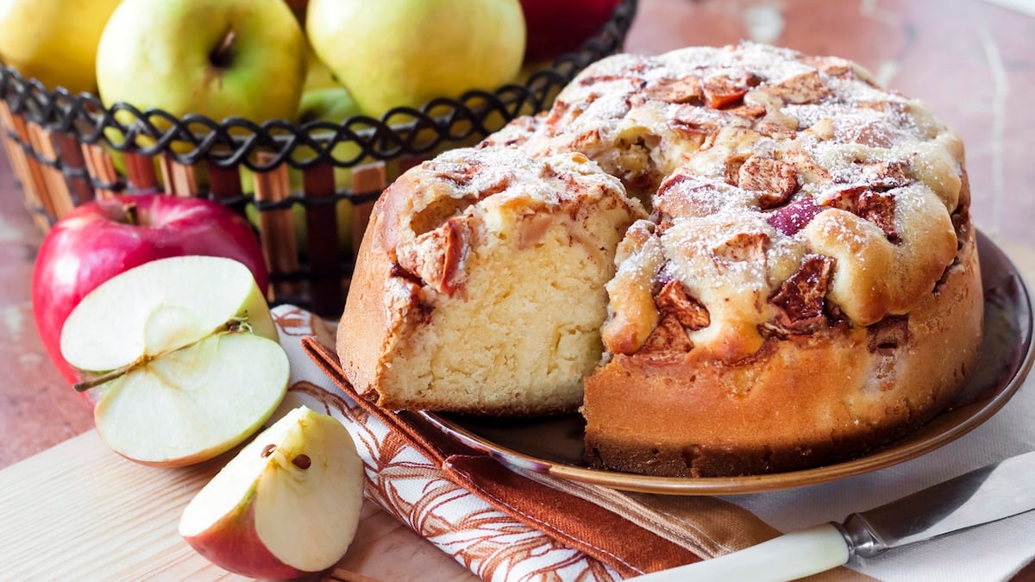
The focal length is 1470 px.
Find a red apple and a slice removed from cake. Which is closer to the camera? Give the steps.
Red apple: pixel (129, 247), depth ≈ 55.7 cm
Slice removed from cake: pixel (485, 284), depth ≈ 46.2 cm
Comparison: 46.2 < 55.7
Closer to the camera: slice removed from cake
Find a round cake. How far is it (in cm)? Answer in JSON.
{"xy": [759, 260], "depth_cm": 44.3}
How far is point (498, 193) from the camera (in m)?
0.46
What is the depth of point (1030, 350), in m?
0.49
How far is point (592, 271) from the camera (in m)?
0.47
